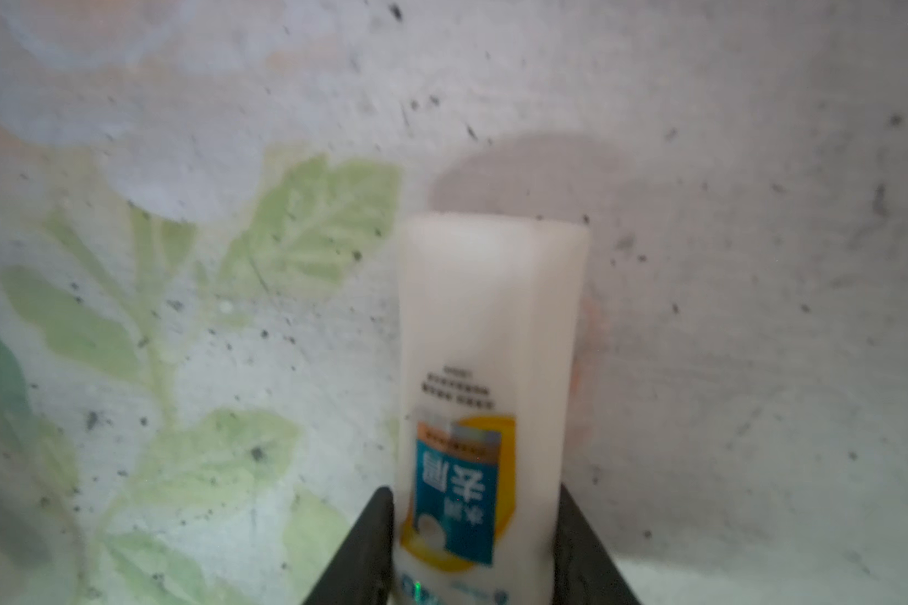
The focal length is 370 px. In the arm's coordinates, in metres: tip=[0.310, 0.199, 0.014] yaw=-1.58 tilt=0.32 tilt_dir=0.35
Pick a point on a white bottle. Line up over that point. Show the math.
White bottle: pixel (457, 493)
Going straight down, the gripper lands at: (469, 500)
Gap right in the image ~ 0.000 m
Gap up in the image ~ 0.017 m
Image right, in the arm's axes = (cos(yaw), sin(yaw)) = (cos(-1.58), sin(-1.58)) = (-0.009, -1.000)
Image up, in the arm's axes = (-sin(yaw), cos(yaw)) = (1.000, -0.009)
Move = gap right * image right + gap up * image up = 0.000 * (-0.009, -1.000) + 0.017 * (1.000, -0.009) = (0.017, 0.000) m
Goal = tip + move = (0.310, 0.199) + (0.017, 0.000) = (0.327, 0.199) m
Length of the move = sqrt(0.017**2 + 0.000**2) = 0.017 m
Lined up before moving (within 0.02 m)? 0.017 < 0.02, so yes
